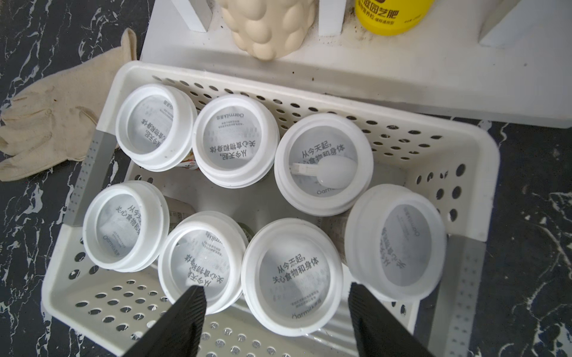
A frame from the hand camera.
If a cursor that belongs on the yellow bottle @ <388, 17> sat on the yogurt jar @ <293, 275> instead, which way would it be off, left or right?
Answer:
left
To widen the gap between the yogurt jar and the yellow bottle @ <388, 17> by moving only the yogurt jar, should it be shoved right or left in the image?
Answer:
left
